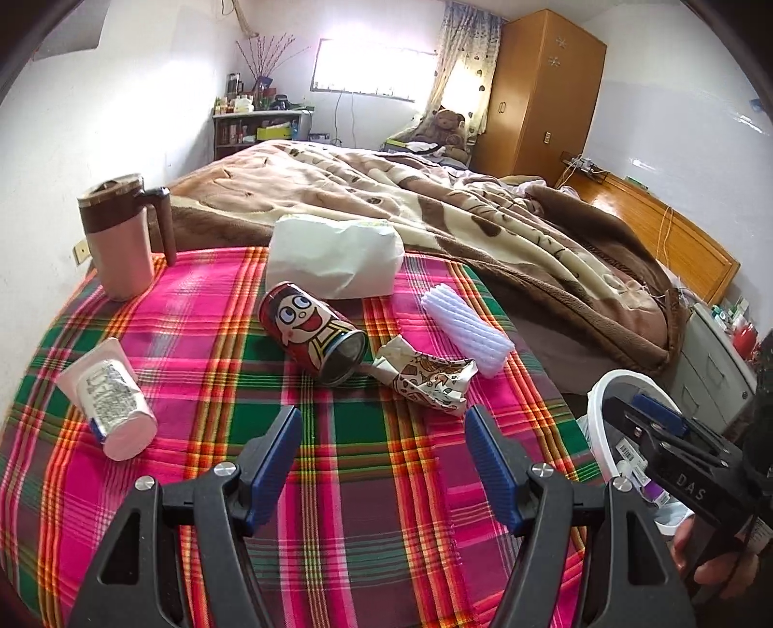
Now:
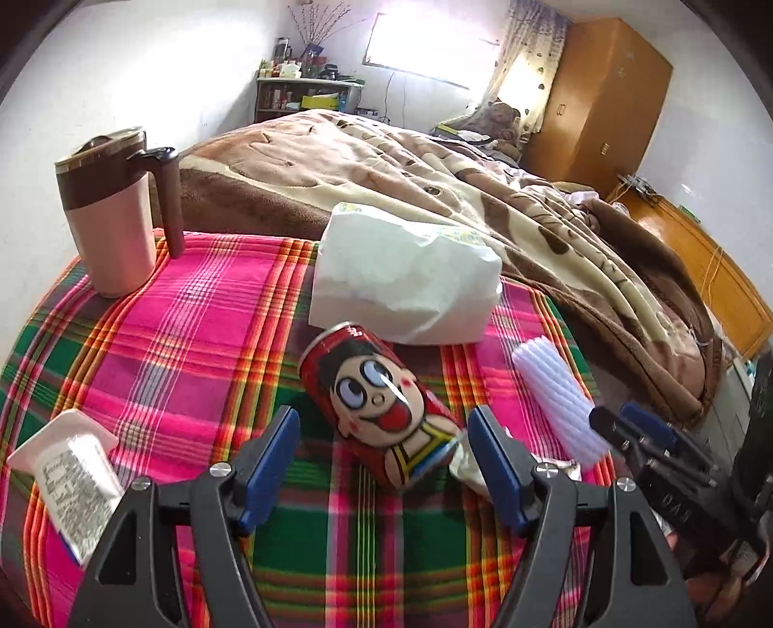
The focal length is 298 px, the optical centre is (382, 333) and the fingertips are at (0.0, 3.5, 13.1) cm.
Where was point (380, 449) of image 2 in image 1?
[304, 343]
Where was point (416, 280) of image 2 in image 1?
[334, 255]
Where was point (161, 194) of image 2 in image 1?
[160, 222]
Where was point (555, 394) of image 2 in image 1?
[452, 319]
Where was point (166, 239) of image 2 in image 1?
[164, 256]
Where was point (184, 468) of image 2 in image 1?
[185, 388]
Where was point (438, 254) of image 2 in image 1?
[349, 236]
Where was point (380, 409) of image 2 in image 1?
[304, 319]
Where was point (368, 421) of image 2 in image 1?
[297, 329]
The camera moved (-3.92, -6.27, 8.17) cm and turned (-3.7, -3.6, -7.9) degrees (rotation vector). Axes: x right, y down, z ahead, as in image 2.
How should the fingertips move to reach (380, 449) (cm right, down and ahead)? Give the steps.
In image 1: (304, 343)
Lens distortion: small
Without the rotation = (304, 343) rotated by (3.7, 3.6, 7.9) degrees = (324, 314)
Parallax in y = 314 - 449 = -135 px
Pixels from centre = 314 - 333 = -19 px
Depth = (focal length * move down - pixels from centre * move ahead) / parallax = (298 * (-6.27) - (-19) * 8.17) / (-135) = (-1868.46 - (-155.23)) / (-135) = -1713.23 / (-135) = 12.7 cm
Right of the camera: about -0.1 cm
Down from the camera: about 5.2 cm
Offset = (right, down, depth) - fingertips = (-0.1, 5.2, 12.7) - (0.0, 3.5, 13.1) = (-0.1, 1.7, -0.4) cm
Is that point where the fingertips would close? maybe
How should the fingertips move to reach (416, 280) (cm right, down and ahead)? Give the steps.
In image 1: (334, 255)
Lens distortion: small
Without the rotation = (334, 255) rotated by (3.7, 3.6, 7.9) degrees = (365, 230)
Parallax in x = 365 - 416 = -51 px
Pixels from centre = 365 - 382 = -17 px
Depth = (focal length * move right - pixels from centre * move ahead) / parallax = (298 * (-3.92) - (-17) * 8.17) / (-51) = (-1168.16 - (-138.89)) / (-51) = -1029.27 / (-51) = 20.2 cm
Right of the camera = (x - centre x) * depth / focal length = (416 - 382) * 20.2 / 298 = 2.3 cm
Down from the camera = (y - centre y) * depth / focal length = (280 - 333) * 20.2 / 298 = -3.6 cm
Offset = (right, down, depth) - fingertips = (2.3, -3.6, 20.2) - (0.0, 3.5, 13.1) = (2.3, -7.1, 7.1) cm
Is that point where the fingertips would close? no
